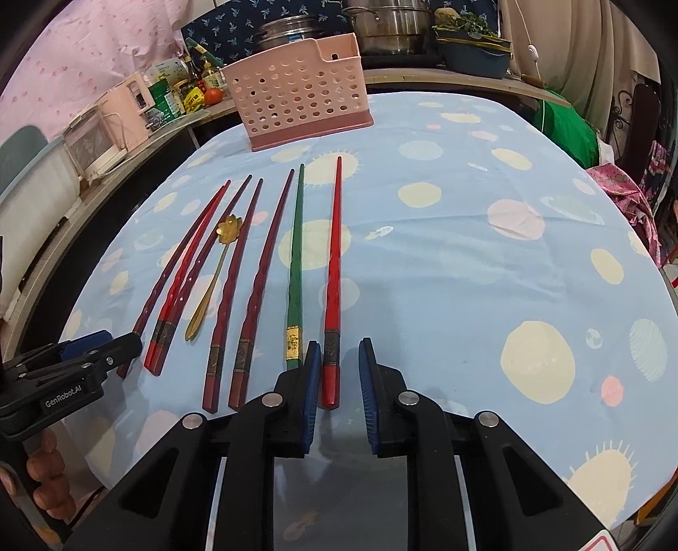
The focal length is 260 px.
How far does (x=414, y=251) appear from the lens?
0.159 metres

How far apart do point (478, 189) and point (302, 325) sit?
6.82 inches

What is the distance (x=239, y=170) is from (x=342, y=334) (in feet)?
0.908

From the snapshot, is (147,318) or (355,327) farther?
(147,318)

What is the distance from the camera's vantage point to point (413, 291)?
142 mm

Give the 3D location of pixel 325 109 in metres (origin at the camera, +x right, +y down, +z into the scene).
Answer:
(-0.021, -0.234, 0.295)

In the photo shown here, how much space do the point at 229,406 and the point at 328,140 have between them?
1.006 feet

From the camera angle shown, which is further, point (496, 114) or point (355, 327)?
point (496, 114)

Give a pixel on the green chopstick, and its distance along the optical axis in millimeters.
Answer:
(295, 271), 166 millimeters

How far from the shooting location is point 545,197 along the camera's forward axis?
168 millimetres

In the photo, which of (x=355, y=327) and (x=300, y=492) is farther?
(x=355, y=327)

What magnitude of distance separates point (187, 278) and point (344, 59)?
308 millimetres

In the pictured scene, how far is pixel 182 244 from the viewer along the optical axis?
22.1 cm

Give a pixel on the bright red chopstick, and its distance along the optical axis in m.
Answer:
(333,271), 0.160 m

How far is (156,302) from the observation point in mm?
180

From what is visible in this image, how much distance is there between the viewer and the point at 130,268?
0.227m

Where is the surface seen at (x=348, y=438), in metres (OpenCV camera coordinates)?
(0.003, 0.068, 0.102)

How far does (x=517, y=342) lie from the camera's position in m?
0.109

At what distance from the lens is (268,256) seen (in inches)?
7.15
